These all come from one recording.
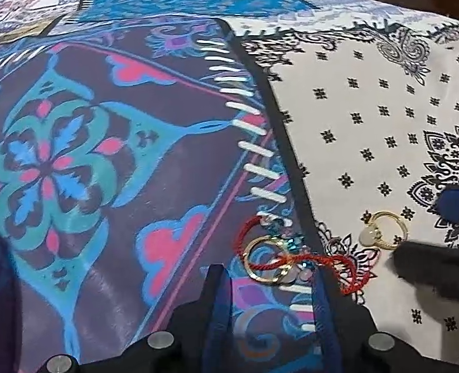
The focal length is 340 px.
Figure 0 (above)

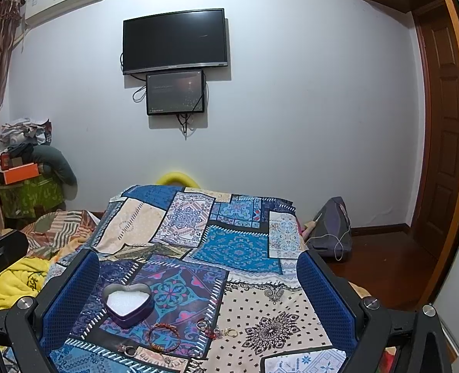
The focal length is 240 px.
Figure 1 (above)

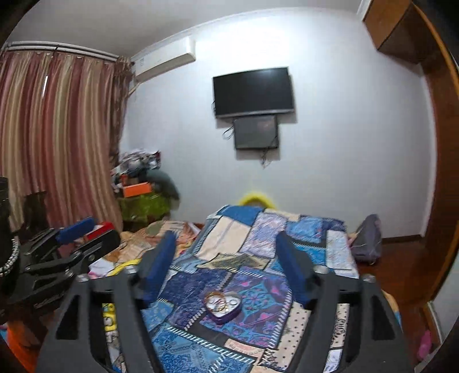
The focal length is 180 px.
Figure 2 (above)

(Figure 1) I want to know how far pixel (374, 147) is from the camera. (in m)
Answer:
1.632 m
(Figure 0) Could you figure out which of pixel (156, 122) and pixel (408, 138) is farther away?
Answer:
Pixel (408, 138)
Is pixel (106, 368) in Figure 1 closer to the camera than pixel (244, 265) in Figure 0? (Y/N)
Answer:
N
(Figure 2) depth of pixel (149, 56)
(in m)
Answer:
1.582 m
